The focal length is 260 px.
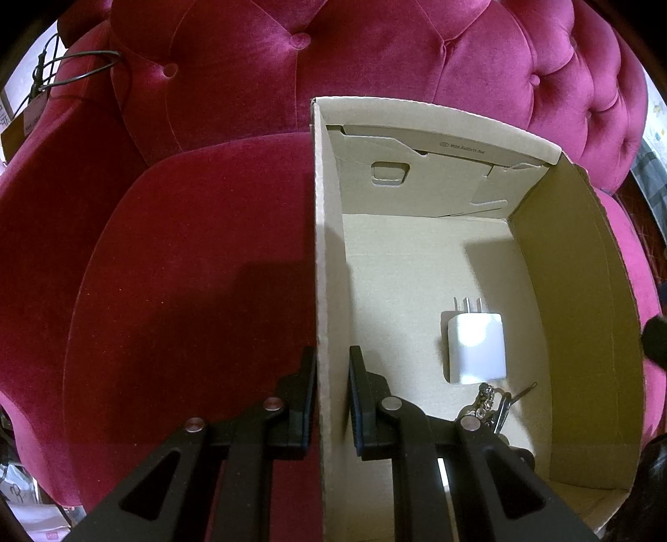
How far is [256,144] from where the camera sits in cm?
29.0

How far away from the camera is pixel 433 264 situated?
0.676ft

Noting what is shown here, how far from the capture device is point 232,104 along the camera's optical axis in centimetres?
26.0

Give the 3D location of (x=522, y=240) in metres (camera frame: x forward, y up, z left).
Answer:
(0.207, 0.050, -0.202)

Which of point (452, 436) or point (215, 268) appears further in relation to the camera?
point (215, 268)

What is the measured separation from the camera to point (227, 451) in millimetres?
63

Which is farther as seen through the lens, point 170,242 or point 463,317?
point 170,242

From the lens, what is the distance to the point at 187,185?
261 millimetres

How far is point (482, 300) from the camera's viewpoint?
0.192 metres

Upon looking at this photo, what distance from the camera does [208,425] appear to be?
0.214 ft

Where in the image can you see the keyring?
(487,406)

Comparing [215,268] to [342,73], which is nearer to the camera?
[215,268]

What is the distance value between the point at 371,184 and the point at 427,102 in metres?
0.201

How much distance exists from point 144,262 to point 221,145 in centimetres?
19.7

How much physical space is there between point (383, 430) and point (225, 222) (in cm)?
22.6

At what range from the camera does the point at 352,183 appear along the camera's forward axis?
0.190m

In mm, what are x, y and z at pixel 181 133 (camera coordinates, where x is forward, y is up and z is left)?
(281, 227, 214)

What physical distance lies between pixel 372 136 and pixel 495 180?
12.0cm
